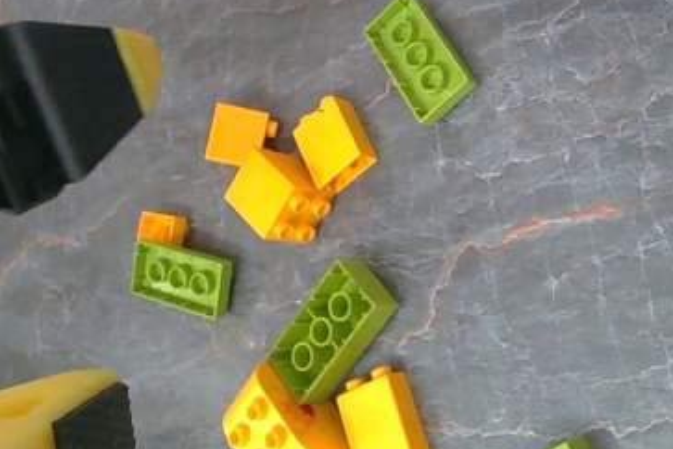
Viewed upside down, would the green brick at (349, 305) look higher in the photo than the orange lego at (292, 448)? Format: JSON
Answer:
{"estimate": "no"}
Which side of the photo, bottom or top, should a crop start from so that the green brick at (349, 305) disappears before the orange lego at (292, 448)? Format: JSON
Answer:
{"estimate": "top"}
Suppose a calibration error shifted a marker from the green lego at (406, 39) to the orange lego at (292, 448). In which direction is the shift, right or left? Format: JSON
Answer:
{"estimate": "left"}
